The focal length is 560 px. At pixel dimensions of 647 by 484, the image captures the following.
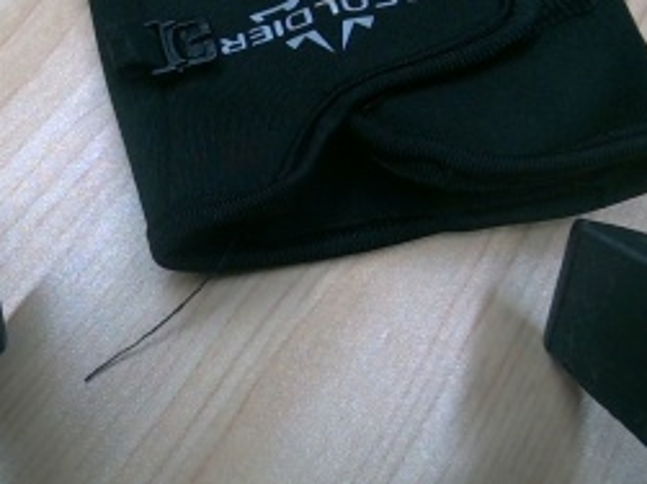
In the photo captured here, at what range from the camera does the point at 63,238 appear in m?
0.10

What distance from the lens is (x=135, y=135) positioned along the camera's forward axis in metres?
0.10

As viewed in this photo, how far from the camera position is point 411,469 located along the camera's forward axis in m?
0.09

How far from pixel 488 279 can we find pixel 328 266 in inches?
1.14

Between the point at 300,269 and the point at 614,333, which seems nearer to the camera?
the point at 614,333

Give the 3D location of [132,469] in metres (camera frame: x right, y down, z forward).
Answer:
(-0.030, 0.036, 0.084)

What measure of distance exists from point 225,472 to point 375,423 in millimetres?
25

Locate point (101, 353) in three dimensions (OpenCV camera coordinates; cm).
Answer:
(-3.8, 1.9, 9.0)

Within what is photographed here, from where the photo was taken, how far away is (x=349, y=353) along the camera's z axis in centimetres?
9.7

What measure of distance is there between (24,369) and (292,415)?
0.149 ft

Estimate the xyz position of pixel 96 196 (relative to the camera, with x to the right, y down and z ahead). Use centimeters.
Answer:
(-4.3, -0.9, 10.1)

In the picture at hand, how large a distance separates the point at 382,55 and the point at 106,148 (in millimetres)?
55

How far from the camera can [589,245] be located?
84mm

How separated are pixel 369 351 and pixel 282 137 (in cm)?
4.0

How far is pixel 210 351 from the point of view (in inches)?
3.67

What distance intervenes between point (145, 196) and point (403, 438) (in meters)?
0.06

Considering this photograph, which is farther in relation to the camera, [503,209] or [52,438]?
[503,209]

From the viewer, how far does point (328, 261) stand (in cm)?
10.3

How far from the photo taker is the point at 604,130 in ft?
0.33

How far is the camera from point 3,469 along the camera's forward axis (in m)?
0.08
